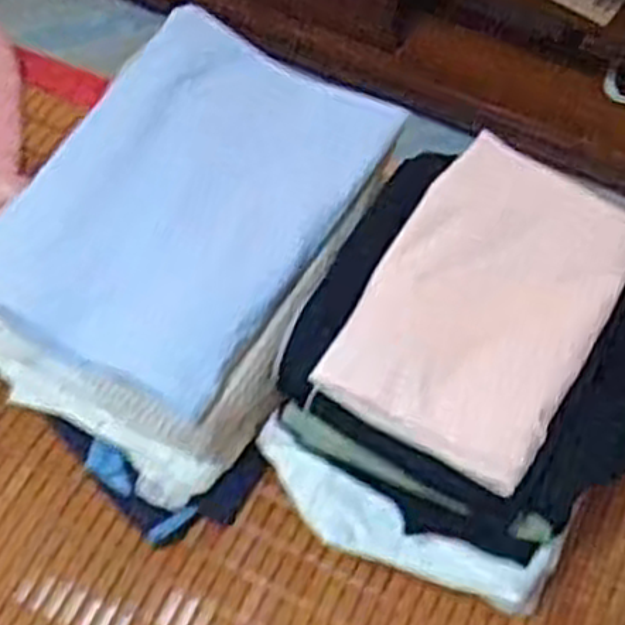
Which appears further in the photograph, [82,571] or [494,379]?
[82,571]

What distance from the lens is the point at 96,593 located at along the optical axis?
2.927ft

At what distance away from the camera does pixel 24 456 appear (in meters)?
0.930

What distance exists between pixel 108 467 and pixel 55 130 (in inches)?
14.50

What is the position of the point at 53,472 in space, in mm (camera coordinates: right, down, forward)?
(-216, 131, 925)

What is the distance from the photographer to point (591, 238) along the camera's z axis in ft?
2.512

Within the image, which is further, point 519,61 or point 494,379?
point 519,61

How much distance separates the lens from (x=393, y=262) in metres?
0.745

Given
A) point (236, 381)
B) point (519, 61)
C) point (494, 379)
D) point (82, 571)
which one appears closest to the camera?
point (494, 379)

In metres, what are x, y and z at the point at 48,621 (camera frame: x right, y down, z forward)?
(-0.206, 0.240, 0.886)

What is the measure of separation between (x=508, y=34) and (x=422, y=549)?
38.50 inches

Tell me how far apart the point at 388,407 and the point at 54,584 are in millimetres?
353

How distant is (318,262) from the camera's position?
2.766 feet

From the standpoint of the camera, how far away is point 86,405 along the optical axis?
0.886 m

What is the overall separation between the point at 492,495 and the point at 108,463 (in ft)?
1.145

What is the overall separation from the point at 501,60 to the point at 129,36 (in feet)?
2.276

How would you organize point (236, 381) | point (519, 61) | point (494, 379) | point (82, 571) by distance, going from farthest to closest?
point (519, 61) → point (82, 571) → point (236, 381) → point (494, 379)

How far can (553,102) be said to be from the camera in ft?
5.389

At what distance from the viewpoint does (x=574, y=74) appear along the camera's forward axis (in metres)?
1.563

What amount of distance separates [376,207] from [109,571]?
36.5 centimetres

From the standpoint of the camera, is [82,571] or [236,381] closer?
[236,381]

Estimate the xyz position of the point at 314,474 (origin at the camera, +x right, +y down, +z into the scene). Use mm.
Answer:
(3, 119, 810)

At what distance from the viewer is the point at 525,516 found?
28.75 inches
